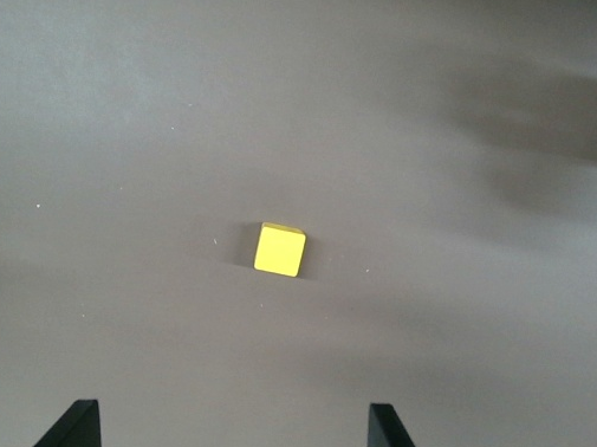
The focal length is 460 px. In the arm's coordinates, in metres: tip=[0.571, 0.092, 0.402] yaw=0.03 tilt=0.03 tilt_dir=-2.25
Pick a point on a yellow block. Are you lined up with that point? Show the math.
Yellow block: pixel (280, 243)
Spot straight below the gripper: (261, 257)
Error right in the picture ≈ 0.022 m
Error up in the picture ≈ 0.016 m
Picture right, in the arm's axes = (cos(yaw), sin(yaw)) = (cos(0.03), sin(0.03)) = (1.000, 0.030)
Picture up, in the arm's axes = (-sin(yaw), cos(yaw)) = (-0.030, 1.000)
Move = error right · picture right + error up · picture up = 0.022 · (1.000, 0.030) + 0.016 · (-0.030, 1.000) = (0.022, 0.017) m
Goal = tip + move = (0.571, 0.092) + (0.022, 0.017) = (0.593, 0.109) m
Distance to move = √(0.022² + 0.017²) = 0.028 m
Lined up (within 0.02 m)? 0.028 ≥ 0.02, so no
